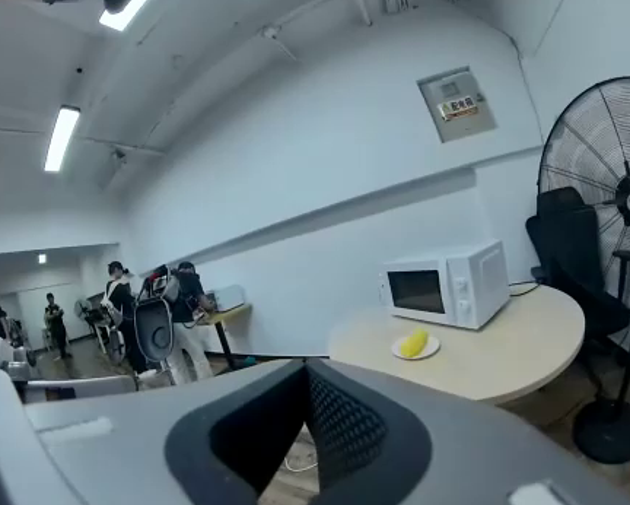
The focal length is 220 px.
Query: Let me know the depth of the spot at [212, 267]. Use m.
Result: 2.68m
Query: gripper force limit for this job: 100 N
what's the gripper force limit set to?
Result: the gripper force limit is 100 N.
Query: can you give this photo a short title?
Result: robot's view of a workspace
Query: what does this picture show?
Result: it's a wide-angle view of a white-walled room with a microwave on a round table, a big black fan on the right and a few people in the background.
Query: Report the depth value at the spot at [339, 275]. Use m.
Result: 1.98m
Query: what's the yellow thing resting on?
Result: it's on a small white plate on the round table.
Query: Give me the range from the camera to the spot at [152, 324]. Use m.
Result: 1.39m
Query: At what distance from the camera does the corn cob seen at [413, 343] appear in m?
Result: 0.62m
